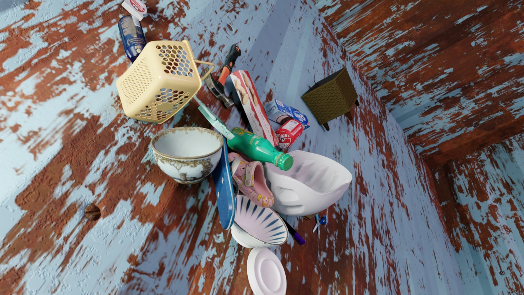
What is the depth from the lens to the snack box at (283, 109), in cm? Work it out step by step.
Edges: (264, 105), (308, 127)
True size parallel to the image plane ≈ 19.0 cm
Size in pixels = sqrt((308 - 264)^2 + (127 - 105)^2) = 49 px
Focal length ≈ 380 px
Distance from the camera = focal length * true size / size in pixels = 380 * 19.0 / 49 = 147.3 cm
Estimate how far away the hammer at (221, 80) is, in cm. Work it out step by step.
Edges: (233, 44), (227, 108)
True size parallel to the image plane ≈ 21.7 cm
Size in pixels = sqrt((233 - 227)^2 + (108 - 44)^2) = 64 px
Distance from the camera = focal length * true size / size in pixels = 380 * 21.7 / 64 = 128.8 cm
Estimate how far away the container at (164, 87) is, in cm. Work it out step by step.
Edges: (188, 41), (127, 116)
True size parallel to the image plane ≈ 22.0 cm
Size in pixels = sqrt((188 - 127)^2 + (116 - 41)^2) = 97 px
Distance from the camera = focal length * true size / size in pixels = 380 * 22.0 / 97 = 86.2 cm
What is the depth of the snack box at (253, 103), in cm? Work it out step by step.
Edges: (239, 70), (273, 146)
True size parallel to the image plane ≈ 27.3 cm
Size in pixels = sqrt((273 - 239)^2 + (146 - 70)^2) = 83 px
Distance from the camera = focal length * true size / size in pixels = 380 * 27.3 / 83 = 125.0 cm
